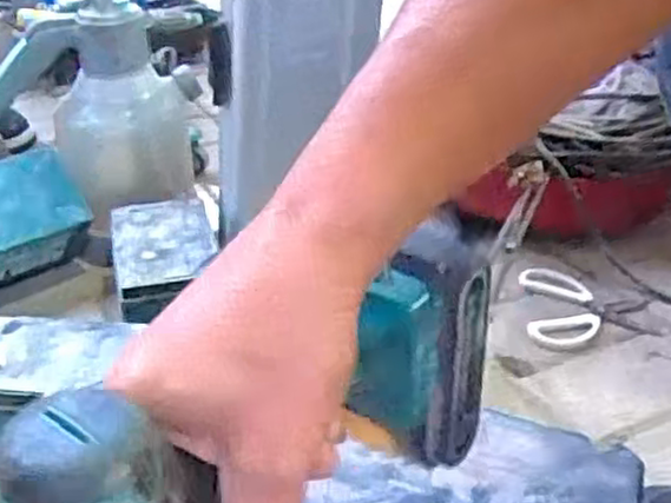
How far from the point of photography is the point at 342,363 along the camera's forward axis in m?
0.258

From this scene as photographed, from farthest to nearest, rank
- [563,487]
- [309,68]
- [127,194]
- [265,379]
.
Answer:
[127,194]
[309,68]
[563,487]
[265,379]

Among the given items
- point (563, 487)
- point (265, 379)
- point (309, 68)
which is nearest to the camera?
point (265, 379)

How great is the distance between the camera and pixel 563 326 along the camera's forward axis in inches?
33.29

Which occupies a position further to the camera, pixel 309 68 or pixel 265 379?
pixel 309 68

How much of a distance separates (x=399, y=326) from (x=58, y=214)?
0.584 m

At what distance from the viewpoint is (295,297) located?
0.833 feet

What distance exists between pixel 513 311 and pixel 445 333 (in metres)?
0.550

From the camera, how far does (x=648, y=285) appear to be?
0.924m

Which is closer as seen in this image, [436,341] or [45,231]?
[436,341]

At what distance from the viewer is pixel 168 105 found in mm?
846

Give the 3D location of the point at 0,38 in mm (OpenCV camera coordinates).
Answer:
(-599, -383, 1420)

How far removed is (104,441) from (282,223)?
8.6 centimetres

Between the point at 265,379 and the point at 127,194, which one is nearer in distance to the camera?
the point at 265,379

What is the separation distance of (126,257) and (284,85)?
21.3 centimetres

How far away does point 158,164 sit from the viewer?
90.4cm

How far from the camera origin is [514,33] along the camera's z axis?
0.275m

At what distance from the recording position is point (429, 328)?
0.322m

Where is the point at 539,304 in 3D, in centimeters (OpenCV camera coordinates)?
(20.3, 5.3, 87.4)

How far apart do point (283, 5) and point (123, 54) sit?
0.678 feet

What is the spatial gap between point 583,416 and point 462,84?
543mm

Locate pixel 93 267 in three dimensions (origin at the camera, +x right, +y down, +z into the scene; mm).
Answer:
(-271, 18, 903)

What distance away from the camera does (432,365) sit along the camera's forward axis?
0.329 m
